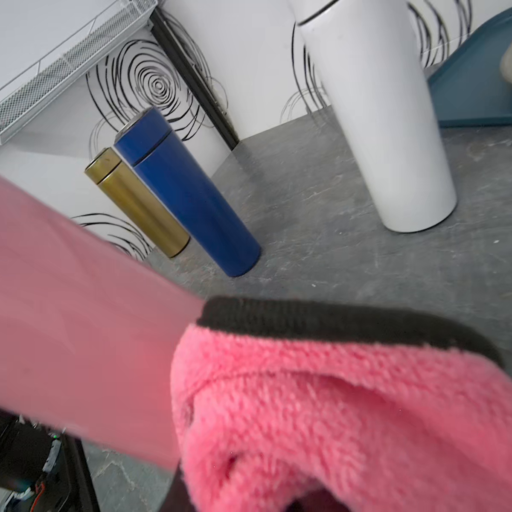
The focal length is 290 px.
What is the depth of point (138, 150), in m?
0.308
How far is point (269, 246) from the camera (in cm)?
40.9
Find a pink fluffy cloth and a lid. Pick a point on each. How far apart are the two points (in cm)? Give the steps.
Pink fluffy cloth: pixel (291, 379), depth ≈ 5.8 cm
Lid: pixel (146, 130), depth ≈ 30.3 cm
Difference in the image plane ≈ 17.8 cm
Depth difference = 30.3 - 5.8 = 24.5 cm
Distance = sqrt(difference in the image plane^2 + depth difference^2) = sqrt(17.8^2 + 24.5^2) = 30.3 cm
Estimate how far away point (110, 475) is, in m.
0.315
